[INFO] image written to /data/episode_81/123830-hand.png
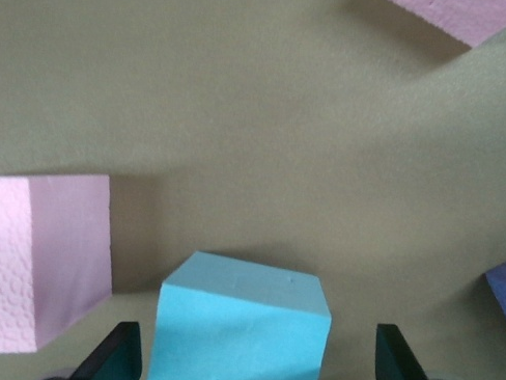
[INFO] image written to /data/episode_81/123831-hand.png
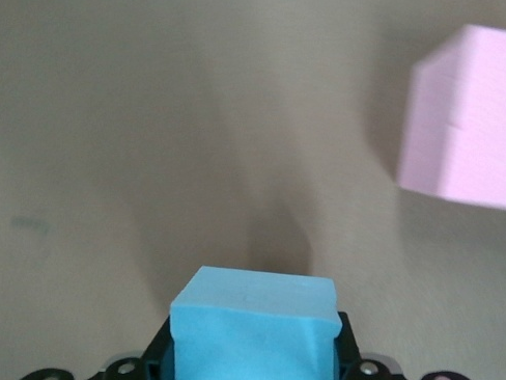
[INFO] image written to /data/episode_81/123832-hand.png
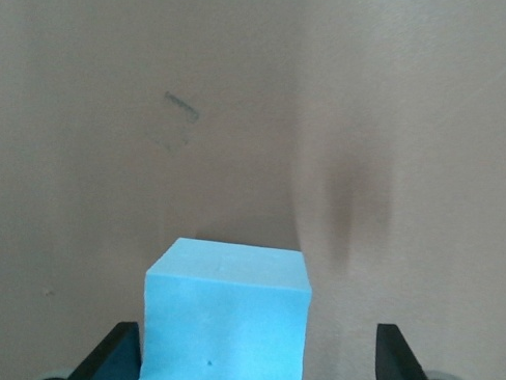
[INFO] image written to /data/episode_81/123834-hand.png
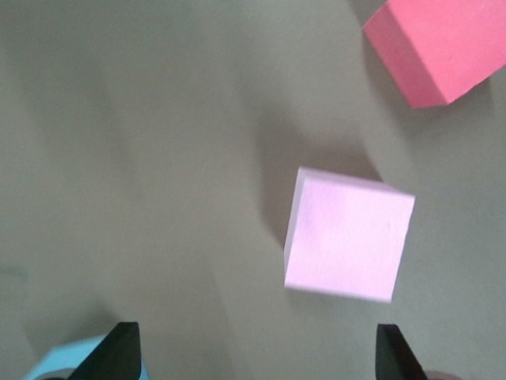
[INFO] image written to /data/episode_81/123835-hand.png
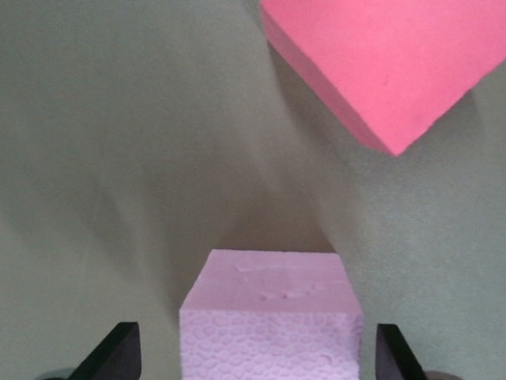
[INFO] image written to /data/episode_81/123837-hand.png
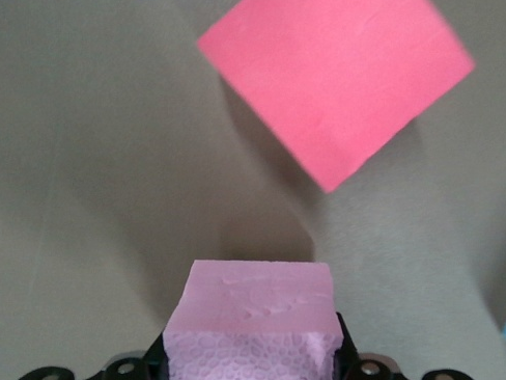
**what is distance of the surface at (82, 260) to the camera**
Its depth is about 19.4 cm.

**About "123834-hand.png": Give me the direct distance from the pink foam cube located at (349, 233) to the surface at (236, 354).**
Looks like 14.2 cm.

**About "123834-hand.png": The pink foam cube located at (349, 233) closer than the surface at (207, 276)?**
yes

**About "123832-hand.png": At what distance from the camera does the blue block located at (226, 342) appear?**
That's 14.1 cm.

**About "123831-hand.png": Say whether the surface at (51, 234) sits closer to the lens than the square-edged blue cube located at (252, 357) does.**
no

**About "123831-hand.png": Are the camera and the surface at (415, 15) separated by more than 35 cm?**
no

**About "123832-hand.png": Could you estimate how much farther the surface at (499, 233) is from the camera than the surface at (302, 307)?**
4.8 cm behind.

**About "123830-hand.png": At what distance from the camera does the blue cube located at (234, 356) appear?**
It's about 13.6 cm away.

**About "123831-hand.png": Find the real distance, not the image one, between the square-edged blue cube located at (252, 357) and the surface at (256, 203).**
Looks like 8.7 cm.

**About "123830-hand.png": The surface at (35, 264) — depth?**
The camera is 14.1 cm from the surface at (35, 264).

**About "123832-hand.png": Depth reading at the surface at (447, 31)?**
Somewhere near 18.1 cm.

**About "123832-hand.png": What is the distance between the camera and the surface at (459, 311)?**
Maybe 19.1 cm.

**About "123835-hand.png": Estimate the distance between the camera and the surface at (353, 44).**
Roughly 11.3 cm.

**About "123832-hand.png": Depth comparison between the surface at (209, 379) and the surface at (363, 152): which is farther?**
Farther: the surface at (363, 152)

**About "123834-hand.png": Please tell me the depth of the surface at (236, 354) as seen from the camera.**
Around 29.2 cm.

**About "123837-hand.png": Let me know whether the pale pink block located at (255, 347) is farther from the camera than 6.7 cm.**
yes

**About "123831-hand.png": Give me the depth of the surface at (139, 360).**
12.2 cm or so.

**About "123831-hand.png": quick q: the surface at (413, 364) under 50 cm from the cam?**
yes

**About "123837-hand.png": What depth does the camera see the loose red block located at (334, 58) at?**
It's 11.6 cm away.

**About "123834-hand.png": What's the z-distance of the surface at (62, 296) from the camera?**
Estimated at 29.3 cm.

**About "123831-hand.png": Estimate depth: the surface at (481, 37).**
Somewhere near 13.0 cm.

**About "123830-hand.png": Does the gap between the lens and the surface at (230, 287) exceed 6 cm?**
yes

